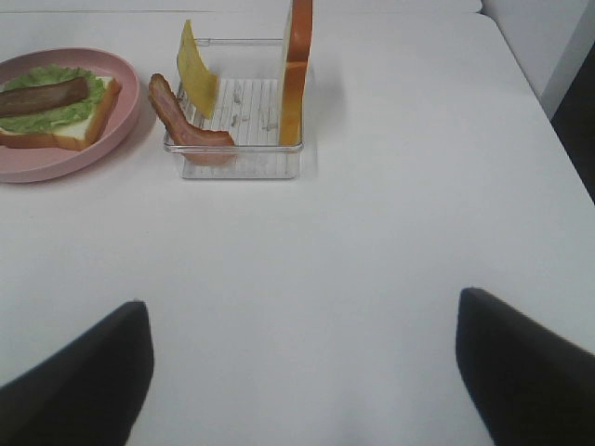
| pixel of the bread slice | 297,69 |
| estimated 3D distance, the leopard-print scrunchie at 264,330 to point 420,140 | not in frame |
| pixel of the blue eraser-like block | blue eraser-like block not visible |
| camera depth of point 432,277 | 0.402 m |
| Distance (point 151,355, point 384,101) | 0.489 m |
